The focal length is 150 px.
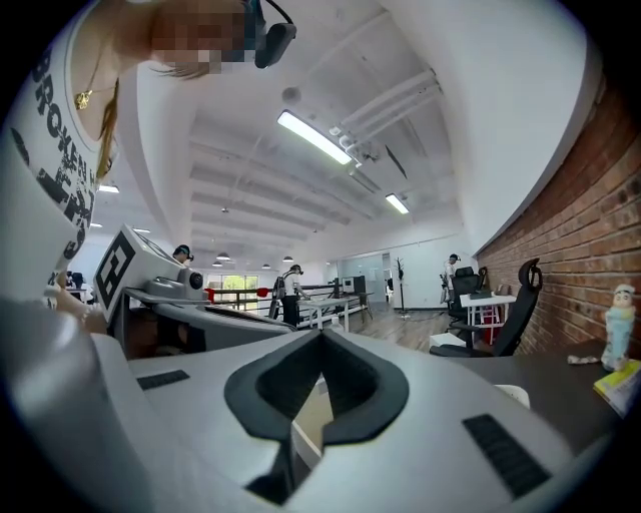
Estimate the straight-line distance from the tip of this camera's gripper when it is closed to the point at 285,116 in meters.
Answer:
2.05

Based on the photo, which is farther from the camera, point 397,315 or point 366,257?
point 366,257

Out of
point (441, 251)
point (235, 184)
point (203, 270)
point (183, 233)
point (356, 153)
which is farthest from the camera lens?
point (203, 270)

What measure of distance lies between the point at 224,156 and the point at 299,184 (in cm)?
173.7

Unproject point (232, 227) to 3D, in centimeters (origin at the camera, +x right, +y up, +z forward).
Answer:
(-346.5, 106.0, 527.2)

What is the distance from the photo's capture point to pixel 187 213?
4.12m

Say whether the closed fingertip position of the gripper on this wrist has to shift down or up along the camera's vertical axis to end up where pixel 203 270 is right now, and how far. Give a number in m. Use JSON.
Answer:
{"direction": "down", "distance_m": 0.559}

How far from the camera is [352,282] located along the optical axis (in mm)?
4138

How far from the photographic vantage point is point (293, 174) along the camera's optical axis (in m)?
3.08

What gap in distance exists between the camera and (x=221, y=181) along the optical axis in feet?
10.01

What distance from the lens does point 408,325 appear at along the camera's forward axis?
9.899 ft

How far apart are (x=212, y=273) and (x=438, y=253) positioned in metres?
8.25

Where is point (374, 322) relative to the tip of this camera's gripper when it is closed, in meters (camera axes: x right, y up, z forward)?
(1.344, -1.691, 3.549)

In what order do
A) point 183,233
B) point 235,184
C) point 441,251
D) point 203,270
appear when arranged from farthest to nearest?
point 203,270 → point 183,233 → point 441,251 → point 235,184

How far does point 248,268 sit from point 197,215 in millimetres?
2806

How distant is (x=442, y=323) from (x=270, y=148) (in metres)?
4.95

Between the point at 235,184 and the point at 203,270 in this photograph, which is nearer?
the point at 235,184

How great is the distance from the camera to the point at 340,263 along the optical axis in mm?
6151

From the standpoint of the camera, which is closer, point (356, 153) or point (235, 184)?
point (356, 153)

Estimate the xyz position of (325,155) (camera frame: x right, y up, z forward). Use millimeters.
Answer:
(40, 1922, 2607)

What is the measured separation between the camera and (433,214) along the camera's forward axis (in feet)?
13.08

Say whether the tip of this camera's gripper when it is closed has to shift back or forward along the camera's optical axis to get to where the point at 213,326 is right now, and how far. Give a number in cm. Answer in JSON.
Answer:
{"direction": "back", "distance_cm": 2.7}

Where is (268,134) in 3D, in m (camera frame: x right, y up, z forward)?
(-0.888, 1.987, 2.021)

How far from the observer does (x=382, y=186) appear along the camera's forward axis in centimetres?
268.1

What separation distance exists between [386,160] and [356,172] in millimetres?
520

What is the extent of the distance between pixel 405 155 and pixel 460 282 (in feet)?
8.42

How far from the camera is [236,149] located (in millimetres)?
2196
